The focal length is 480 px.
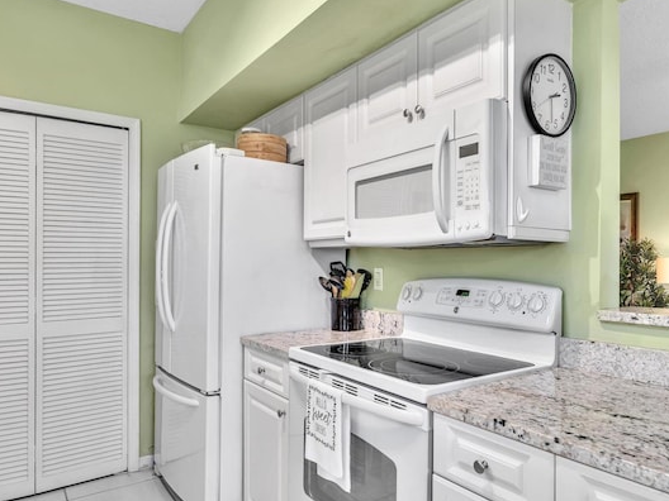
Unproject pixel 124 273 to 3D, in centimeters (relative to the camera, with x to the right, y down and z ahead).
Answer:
(-122, 14, 290)

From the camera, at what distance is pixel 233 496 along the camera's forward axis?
222cm

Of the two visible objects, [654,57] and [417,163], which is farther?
[654,57]

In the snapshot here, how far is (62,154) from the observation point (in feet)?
9.02

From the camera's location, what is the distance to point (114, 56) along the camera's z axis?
2.94 m

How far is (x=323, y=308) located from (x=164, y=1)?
1.90 meters

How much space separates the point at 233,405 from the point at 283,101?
63.9 inches

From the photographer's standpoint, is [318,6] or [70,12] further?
[70,12]

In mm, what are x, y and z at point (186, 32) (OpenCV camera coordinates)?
(-892, -1324, 3061)

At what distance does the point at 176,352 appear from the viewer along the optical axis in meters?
2.49

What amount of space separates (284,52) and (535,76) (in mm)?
1062

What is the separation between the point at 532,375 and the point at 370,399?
0.52 metres

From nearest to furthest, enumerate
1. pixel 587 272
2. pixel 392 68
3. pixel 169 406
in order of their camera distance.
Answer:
pixel 587 272 → pixel 392 68 → pixel 169 406

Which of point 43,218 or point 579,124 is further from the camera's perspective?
point 43,218

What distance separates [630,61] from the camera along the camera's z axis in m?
2.70

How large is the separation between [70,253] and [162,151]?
31.7 inches

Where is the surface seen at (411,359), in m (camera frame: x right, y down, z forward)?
(0.27, 0.39, 1.67)

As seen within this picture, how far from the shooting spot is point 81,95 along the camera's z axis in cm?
283

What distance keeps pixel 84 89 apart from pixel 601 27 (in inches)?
102

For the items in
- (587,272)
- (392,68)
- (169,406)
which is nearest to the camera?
(587,272)

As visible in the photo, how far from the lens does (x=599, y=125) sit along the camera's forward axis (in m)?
1.56

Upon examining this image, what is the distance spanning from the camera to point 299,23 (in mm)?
1832

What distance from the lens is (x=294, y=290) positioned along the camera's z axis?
242 centimetres
